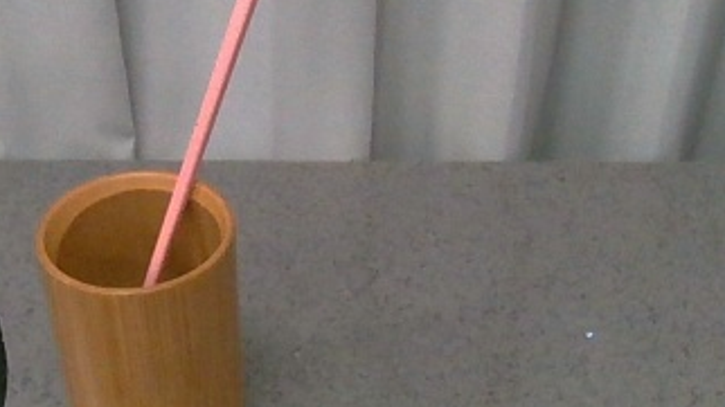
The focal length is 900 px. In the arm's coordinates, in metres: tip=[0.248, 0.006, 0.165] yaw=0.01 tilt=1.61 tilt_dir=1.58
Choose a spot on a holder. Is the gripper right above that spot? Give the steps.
Holder: pixel (142, 336)
Where the gripper would land: below the picture
Offset right in the picture ≈ -0.067 m
Offset up in the picture ≈ 0.192 m
Picture right, in the arm's axes = (cos(yaw), sin(yaw)) = (cos(0.01), sin(0.01)) = (1.000, 0.010)
Picture up, in the arm's axes = (-sin(yaw), cos(yaw)) = (-0.010, 1.000)
Move = offset right · picture right + offset up · picture up = -0.067 · (1.000, 0.010) + 0.192 · (-0.010, 1.000) = (-0.069, 0.191) m
Target = tip + move = (0.248, 0.006) + (-0.069, 0.191) = (0.179, 0.197) m
Length of the move = √((-0.069)² + 0.191²) = 0.203 m
Lined up (within 0.02 m)? 0.203 ≥ 0.02, so no
